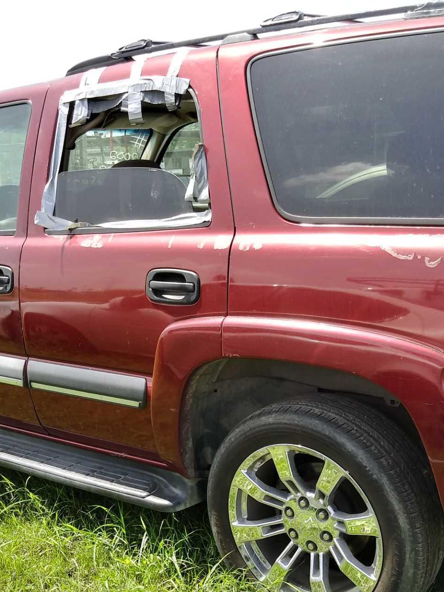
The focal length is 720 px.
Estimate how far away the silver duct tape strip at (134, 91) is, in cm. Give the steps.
Endpoints: (133, 59), (132, 124)
Actual size ≈ 24.5 cm
Size in pixels = sqrt((133 - 132)^2 + (124 - 59)^2) = 65 px
Depth = focal length * actual size / size in pixels = 720 * 24.5 / 65 = 271.4 cm
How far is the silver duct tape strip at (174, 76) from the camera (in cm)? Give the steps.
Endpoints: (180, 48), (174, 110)
Actual size ≈ 22.9 cm
Size in pixels = sqrt((180 - 174)^2 + (110 - 48)^2) = 62 px
Depth = focal length * actual size / size in pixels = 720 * 22.9 / 62 = 265.9 cm
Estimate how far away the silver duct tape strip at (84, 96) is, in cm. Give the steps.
Endpoints: (94, 69), (69, 127)
Actual size ≈ 25.4 cm
Size in pixels = sqrt((94 - 69)^2 + (127 - 69)^2) = 63 px
Depth = focal length * actual size / size in pixels = 720 * 25.4 / 63 = 290.3 cm
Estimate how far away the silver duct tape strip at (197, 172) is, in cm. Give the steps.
Endpoints: (197, 144), (202, 207)
Actual size ≈ 22.4 cm
Size in pixels = sqrt((202 - 197)^2 + (207 - 144)^2) = 63 px
Depth = focal length * actual size / size in pixels = 720 * 22.4 / 63 = 256.0 cm
